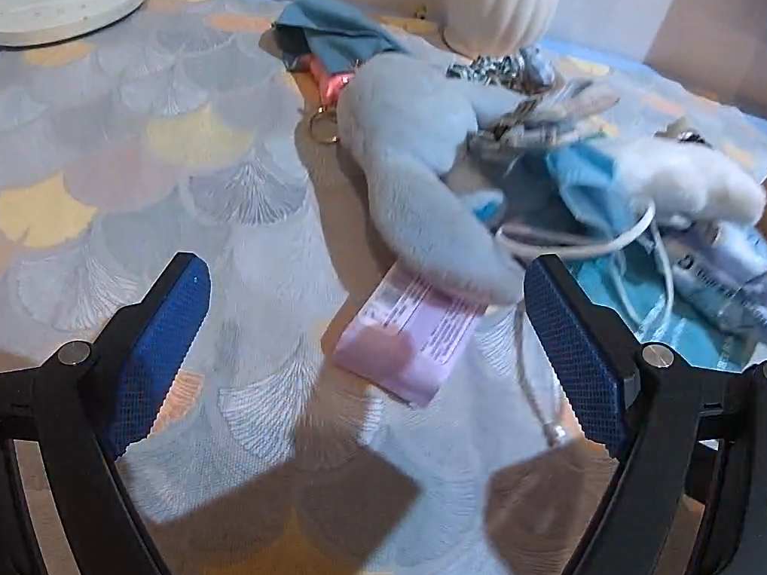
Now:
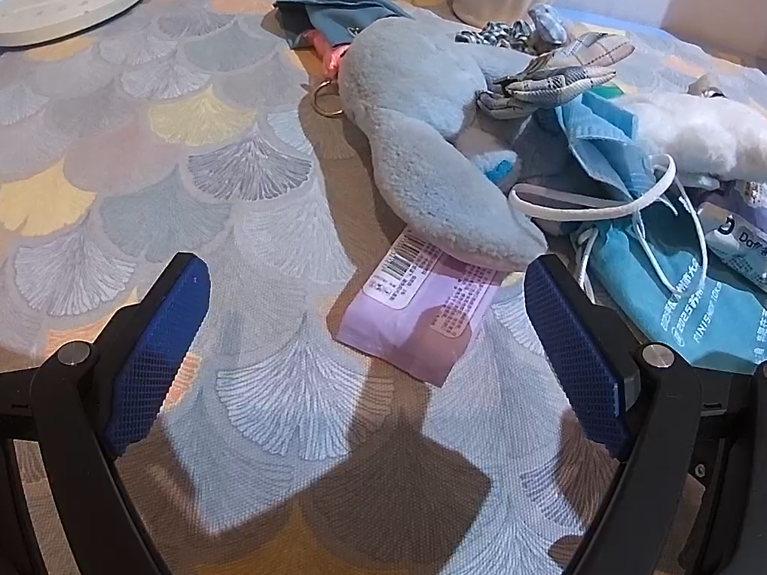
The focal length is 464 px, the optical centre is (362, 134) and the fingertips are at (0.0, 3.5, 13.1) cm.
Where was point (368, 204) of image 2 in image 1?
[361, 234]
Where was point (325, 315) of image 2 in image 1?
[319, 338]
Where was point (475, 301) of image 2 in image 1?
[460, 331]
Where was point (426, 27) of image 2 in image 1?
[422, 66]
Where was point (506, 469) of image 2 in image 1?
[482, 483]
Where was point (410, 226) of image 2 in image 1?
[402, 259]
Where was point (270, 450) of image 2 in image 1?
[270, 462]
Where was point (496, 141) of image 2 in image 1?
[484, 180]
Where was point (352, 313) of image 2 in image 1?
[347, 338]
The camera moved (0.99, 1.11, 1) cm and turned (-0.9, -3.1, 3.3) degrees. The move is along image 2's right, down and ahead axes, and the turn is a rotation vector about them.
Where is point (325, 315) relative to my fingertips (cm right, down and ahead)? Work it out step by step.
In image 1: (319, 338)
Lens distortion: small
With the camera's turn undone = (319, 338) rotated by (0.9, 3.1, -3.3) degrees = (356, 330)
Disparity in x = 356 − 325 = 31 px
Pixels from centre = 356 − 362 = -6 px
Depth = (focal length × move right − pixels from centre × move ahead) / disparity = (464 × 0.99 − (-6) × 1) / 31 = (459.36 − (-6)) / 31 = 465.36 / 31 = 15.0 cm
Right of the camera ≈ -1.3 cm
Down from the camera ≈ 6.2 cm
Offset = (right, down, depth) − fingertips = (-1.3, 6.2, 15.0) − (0.0, 3.5, 13.1) = (-1.3, 2.7, 1.9) cm
Would the fingertips close on that exact spot? no
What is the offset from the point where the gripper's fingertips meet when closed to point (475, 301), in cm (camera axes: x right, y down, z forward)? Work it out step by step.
In image 1: (460, 331)
Lens distortion: large, but it mostly cancels out here
With the camera's turn undone = (460, 331) rotated by (0.9, 3.1, -3.3) degrees = (497, 318)
Disparity in x = 497 − 475 = 22 px
Pixels from centre = 497 − 362 = 135 px
Depth = (focal length × move right − pixels from centre × move ahead) / disparity = (464 × 0.99 − 135 × 1) / 22 = (459.36 − 135) / 22 = 324.36 / 22 = 14.7 cm
Right of the camera ≈ 3.8 cm
Down from the camera ≈ 5.7 cm
Offset = (right, down, depth) − fingertips = (3.8, 5.7, 14.7) − (0.0, 3.5, 13.1) = (3.8, 2.2, 1.6) cm
Would the fingertips close on that exact spot? no
